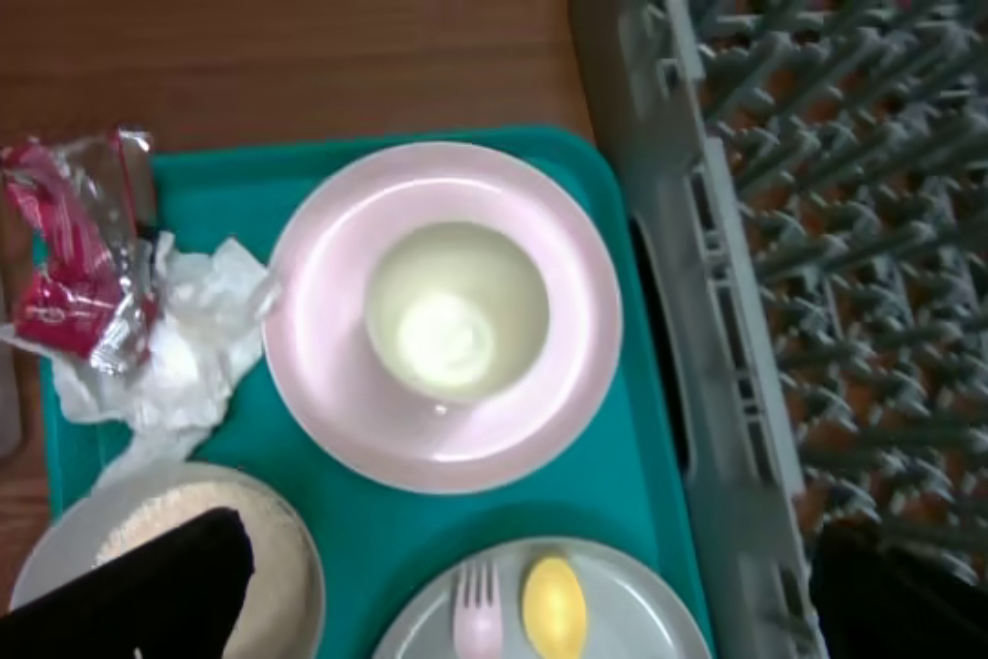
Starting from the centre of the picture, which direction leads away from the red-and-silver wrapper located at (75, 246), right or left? Right
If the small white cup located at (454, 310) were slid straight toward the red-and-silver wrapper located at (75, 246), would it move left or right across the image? Left
